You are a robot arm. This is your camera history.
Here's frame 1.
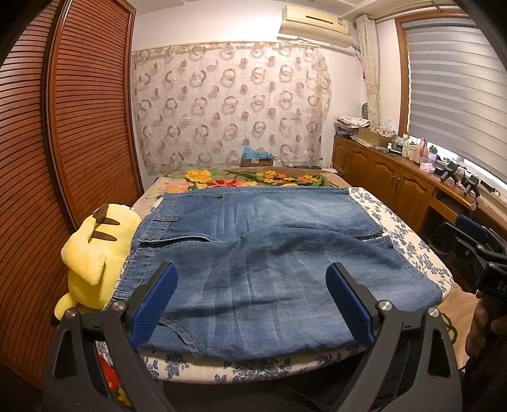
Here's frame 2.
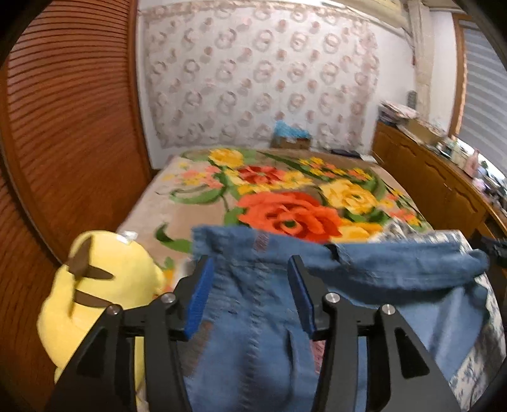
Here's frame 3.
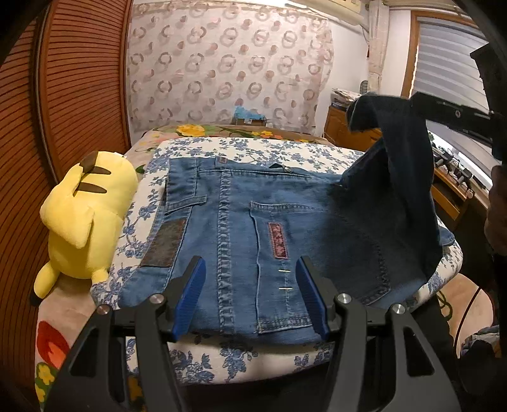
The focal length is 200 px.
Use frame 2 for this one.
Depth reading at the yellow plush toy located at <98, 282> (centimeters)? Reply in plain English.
Maybe 27.1 centimeters.
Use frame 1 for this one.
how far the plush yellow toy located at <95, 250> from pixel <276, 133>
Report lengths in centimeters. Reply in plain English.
Around 212.0 centimeters, point to point.
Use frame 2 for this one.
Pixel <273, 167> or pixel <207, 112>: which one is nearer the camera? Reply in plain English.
Pixel <273, 167> is closest.
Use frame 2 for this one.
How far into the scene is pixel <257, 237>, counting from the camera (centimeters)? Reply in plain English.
About 21.1 centimeters from the camera.
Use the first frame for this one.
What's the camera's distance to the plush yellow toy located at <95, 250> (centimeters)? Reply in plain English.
Somewhere near 42.0 centimeters.
